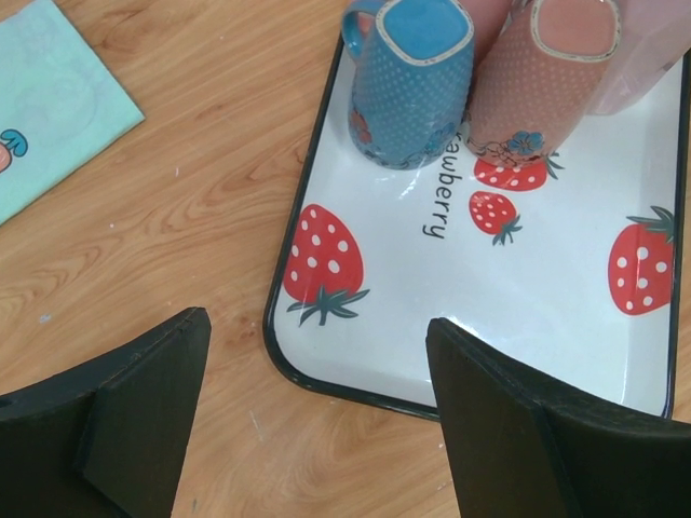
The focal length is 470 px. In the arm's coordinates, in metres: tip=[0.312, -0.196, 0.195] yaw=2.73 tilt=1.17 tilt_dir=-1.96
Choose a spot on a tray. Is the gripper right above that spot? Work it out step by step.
Tray: pixel (522, 283)
Going straight down, the gripper lands at: (332, 366)
Gap right in the image ≈ 0.132 m
Gap up in the image ≈ 0.059 m
Image right, in the arm's axes = (cos(yaw), sin(yaw)) = (cos(2.73), sin(2.73)) = (-0.916, 0.400)
Image up, in the arm's axes = (-sin(yaw), cos(yaw)) = (-0.400, -0.916)
Move = gap right × image right + gap up × image up = 0.132 × (-0.916, 0.400) + 0.059 × (-0.400, -0.916) = (-0.145, -0.001) m
Target = tip + move = (0.312, -0.196) + (-0.145, -0.001) = (0.167, -0.197) m
Length of the move = √((-0.145)² + (-0.001)²) = 0.145 m
Lined up (within 0.02 m)? 0.145 ≥ 0.02, so no
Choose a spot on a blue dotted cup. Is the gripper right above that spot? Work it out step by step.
Blue dotted cup: pixel (414, 53)
Going straight down, the gripper lands at: (332, 366)
Gap right in the image ≈ 0.048 m
Gap up in the image ≈ 0.162 m
Image right, in the arm's axes = (cos(yaw), sin(yaw)) = (cos(2.73), sin(2.73)) = (-0.916, 0.400)
Image up, in the arm's axes = (-sin(yaw), cos(yaw)) = (-0.400, -0.916)
Move = gap right × image right + gap up × image up = 0.048 × (-0.916, 0.400) + 0.162 × (-0.400, -0.916) = (-0.109, -0.129) m
Target = tip + move = (0.312, -0.196) + (-0.109, -0.129) = (0.203, -0.325) m
Length of the move = √((-0.109)² + (-0.129)²) = 0.169 m
Lined up (within 0.02 m)? 0.169 ≥ 0.02, so no
